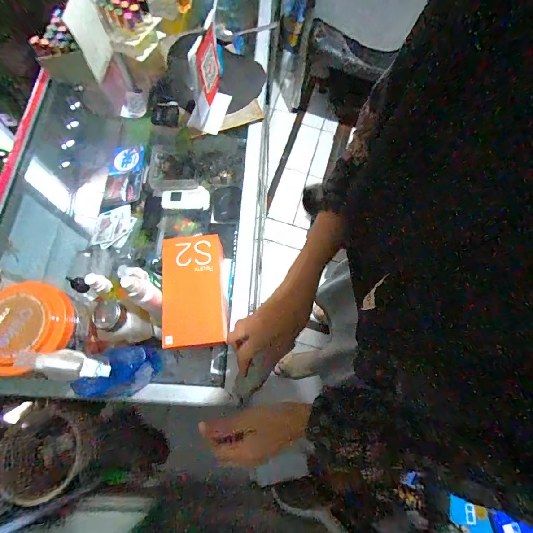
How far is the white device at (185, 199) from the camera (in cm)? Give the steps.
Endpoints: (161, 196), (210, 197)
True size ≈ 11.5 cm
Apparent size = √((210 - 161)² + (197 - 196)²) = 49 px
Focal length ≈ 320 px
Depth = focal length · true size / apparent size = 320 · 11.5 / 49 = 75.1 cm
